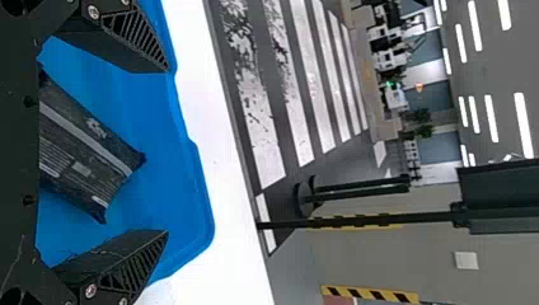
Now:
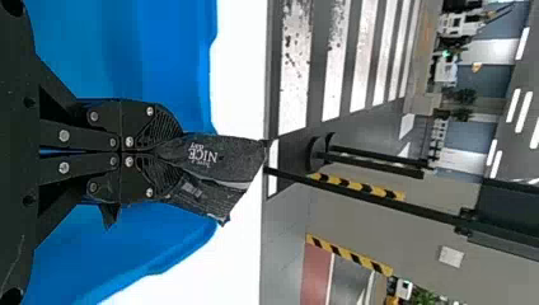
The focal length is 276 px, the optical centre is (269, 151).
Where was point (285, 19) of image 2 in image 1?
[239, 85]
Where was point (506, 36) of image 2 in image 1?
[432, 58]
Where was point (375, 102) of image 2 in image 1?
[344, 139]
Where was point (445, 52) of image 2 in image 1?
[388, 83]
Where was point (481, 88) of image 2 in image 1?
[430, 104]
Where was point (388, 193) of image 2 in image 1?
[382, 214]
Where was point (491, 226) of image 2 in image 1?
[482, 210]
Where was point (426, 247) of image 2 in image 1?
[439, 258]
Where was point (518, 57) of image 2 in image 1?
[449, 72]
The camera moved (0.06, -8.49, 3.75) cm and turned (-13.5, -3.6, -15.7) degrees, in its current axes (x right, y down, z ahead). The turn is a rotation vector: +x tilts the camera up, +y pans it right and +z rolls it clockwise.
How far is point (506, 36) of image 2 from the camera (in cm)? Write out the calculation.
Match in image 1: (432, 58)
Lens distortion: small
With the camera's turn undone = (432, 58) rotated by (13.5, 3.6, 15.7) degrees = (506, 33)
Disparity in y = 33 − 36 = -3 px, too small to triangulate
Estimated depth ≈ 940.2 cm
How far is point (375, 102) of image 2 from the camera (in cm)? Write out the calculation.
Match in image 1: (344, 139)
Lens distortion: small
With the camera's turn undone = (344, 139) rotated by (13.5, 3.6, 15.7) degrees = (375, 97)
Disparity in y = 97 − 102 = -5 px, too small to triangulate
Estimated depth ≈ 392.2 cm
